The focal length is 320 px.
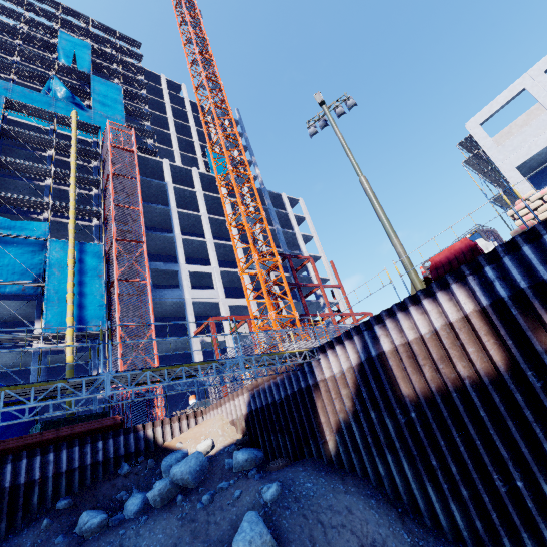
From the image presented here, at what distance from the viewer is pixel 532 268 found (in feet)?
25.3

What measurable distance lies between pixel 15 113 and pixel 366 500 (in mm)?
43037

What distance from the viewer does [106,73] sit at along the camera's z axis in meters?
49.2

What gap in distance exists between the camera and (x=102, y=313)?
1033 inches

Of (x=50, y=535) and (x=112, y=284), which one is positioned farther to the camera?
(x=112, y=284)

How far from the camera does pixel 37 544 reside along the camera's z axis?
526 inches

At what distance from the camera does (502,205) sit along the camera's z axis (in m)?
25.4

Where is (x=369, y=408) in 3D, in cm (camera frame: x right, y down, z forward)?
(332, 462, 1116)

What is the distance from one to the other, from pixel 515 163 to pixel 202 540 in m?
24.3

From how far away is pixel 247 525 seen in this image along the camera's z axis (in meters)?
9.64

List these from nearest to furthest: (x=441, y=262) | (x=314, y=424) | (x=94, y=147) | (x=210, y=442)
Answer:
1. (x=441, y=262)
2. (x=314, y=424)
3. (x=210, y=442)
4. (x=94, y=147)

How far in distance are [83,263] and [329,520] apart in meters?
25.9

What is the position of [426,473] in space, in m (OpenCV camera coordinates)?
(4.52, 5.87, 9.56)

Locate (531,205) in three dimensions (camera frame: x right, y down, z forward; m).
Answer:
(7.44, -1.96, 8.82)

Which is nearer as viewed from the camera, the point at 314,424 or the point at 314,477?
the point at 314,477

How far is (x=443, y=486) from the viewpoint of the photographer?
913 centimetres

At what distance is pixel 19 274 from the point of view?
977 inches

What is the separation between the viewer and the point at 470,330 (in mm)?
8845

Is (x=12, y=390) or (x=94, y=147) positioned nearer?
(x=12, y=390)

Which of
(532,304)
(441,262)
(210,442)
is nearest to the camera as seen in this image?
(532,304)

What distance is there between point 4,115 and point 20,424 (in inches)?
1156

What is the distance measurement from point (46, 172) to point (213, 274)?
1839cm

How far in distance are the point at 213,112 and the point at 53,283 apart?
22.2 m
